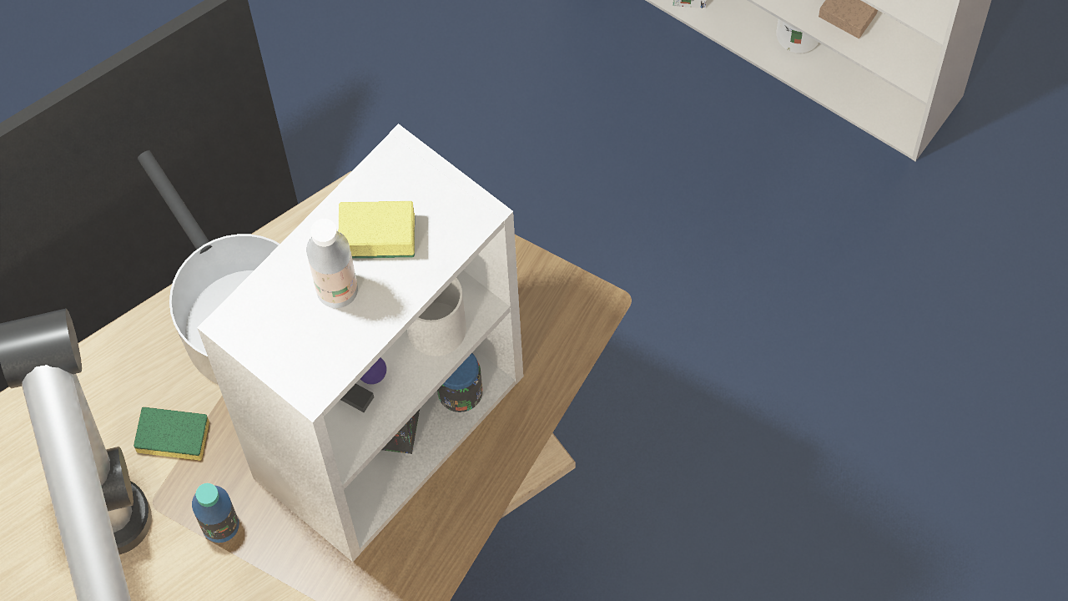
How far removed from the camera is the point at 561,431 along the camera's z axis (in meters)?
4.23

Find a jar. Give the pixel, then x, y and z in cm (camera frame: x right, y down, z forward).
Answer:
(462, 386), at (-10.0, 12.1, 332.6)

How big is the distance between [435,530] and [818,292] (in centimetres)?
122.2

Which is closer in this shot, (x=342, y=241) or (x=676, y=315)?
(x=342, y=241)

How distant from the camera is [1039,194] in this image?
4.40 metres

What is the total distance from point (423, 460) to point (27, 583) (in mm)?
582

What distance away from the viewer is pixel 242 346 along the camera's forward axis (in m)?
2.89

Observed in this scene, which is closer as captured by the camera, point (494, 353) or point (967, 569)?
point (494, 353)

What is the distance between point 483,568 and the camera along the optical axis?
4125 mm

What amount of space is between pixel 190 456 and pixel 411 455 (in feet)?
1.04

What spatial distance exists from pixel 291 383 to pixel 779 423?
5.069 ft

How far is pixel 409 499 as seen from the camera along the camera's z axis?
3.37 metres

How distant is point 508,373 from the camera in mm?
3427

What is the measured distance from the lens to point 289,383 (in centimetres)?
286.8

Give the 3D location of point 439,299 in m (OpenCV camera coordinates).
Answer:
(-0.127, -0.002, 3.180)

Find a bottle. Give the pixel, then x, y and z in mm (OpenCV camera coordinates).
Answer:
[214,512], at (-438, 292, 3262)

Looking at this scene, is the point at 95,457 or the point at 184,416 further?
the point at 184,416

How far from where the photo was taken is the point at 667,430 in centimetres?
422.3

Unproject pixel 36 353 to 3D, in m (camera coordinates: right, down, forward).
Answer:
(-0.618, 0.066, 2.946)
